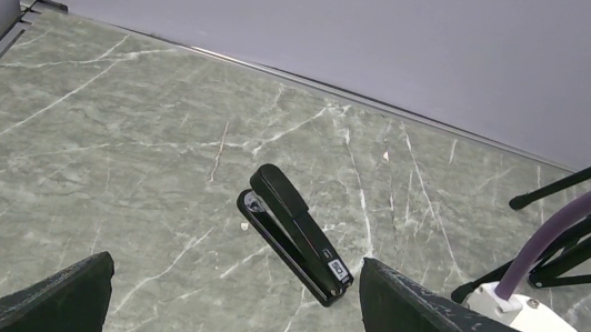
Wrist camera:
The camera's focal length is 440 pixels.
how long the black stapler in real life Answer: 14.5 centimeters.
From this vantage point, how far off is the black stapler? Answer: 43.4 centimeters.
